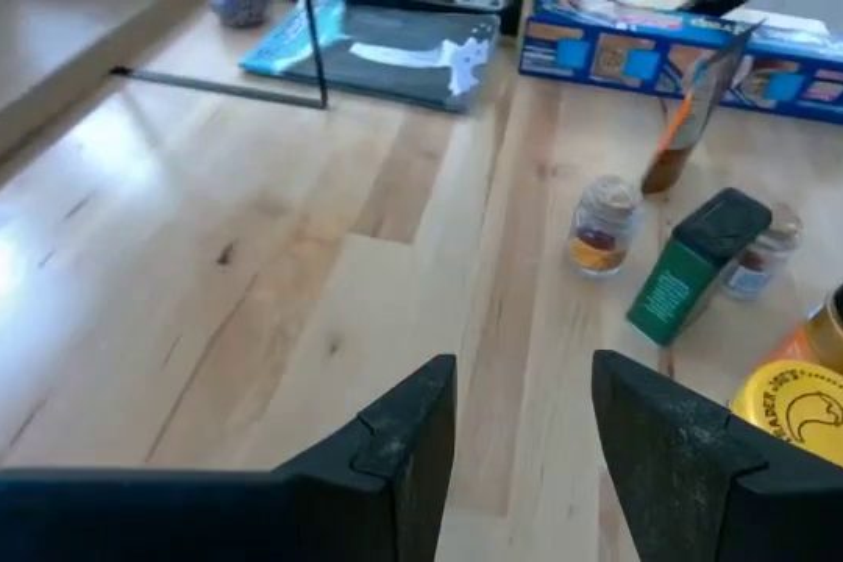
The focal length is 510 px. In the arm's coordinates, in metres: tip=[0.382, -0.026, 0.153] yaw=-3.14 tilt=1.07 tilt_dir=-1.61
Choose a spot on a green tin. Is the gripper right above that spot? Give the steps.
Green tin: pixel (695, 269)
Spot straight below the gripper: (468, 559)
Gap right in the image ≈ 0.111 m
Gap up in the image ≈ 0.120 m
Image right, in the arm's axes = (cos(yaw), sin(yaw)) = (cos(-3.14), sin(-3.14)) = (-1.000, -0.002)
Image up, in the arm's axes = (-sin(yaw), cos(yaw)) = (0.002, -1.000)
Move = gap right × image right + gap up × image up = 0.111 × (-1.000, -0.002) + 0.120 × (0.002, -1.000) = (-0.111, -0.120) m
New position = tip + move = (0.382, -0.026) + (-0.111, -0.120) = (0.271, -0.146) m
Distance to move = √((-0.111)² + (-0.120)²) = 0.163 m
Lined up (within 0.02 m)? 0.163 ≥ 0.02, so no
